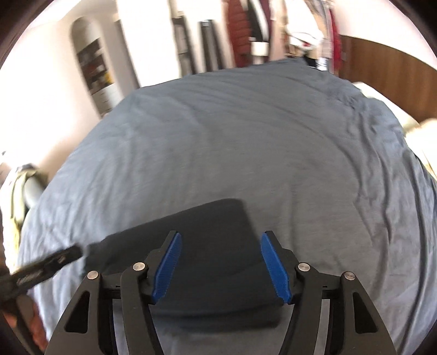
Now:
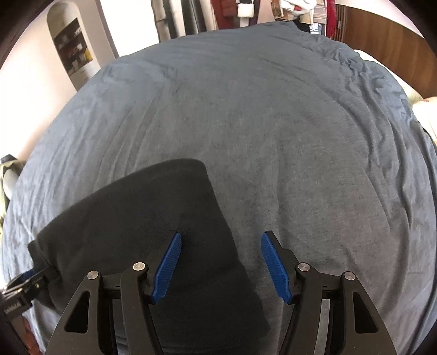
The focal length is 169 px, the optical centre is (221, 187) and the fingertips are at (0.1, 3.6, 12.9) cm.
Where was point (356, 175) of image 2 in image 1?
[345, 207]
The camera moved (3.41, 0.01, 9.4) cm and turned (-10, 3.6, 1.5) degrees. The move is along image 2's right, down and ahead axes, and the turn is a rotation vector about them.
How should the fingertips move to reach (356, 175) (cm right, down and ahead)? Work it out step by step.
Same point in image 1: (345, 207)
Lens distortion: large, but it mostly cancels out here
Corrected for the turn = (345, 207) rotated by (10, -3.6, -1.5) degrees = (329, 174)
Shift in x = 329 - 356 = -27 px
Pixels from centre = 329 - 221 = 108 px
Depth = (focal length * move right - pixels from centre * move ahead) / shift = (169 * 3.41 - 108 * 9.4) / (-27) = (576.29 - 1015.2) / (-27) = -438.91 / (-27) = 16.3 cm
Right of the camera: about 17.1 cm
Down from the camera: about -1.6 cm
From the fingertips = (right, down, depth) - fingertips = (17.1, -1.6, 16.3) - (0.1, 3.6, 12.9) = (17.0, -5.2, 3.4) cm
Is that point where the fingertips would close? no
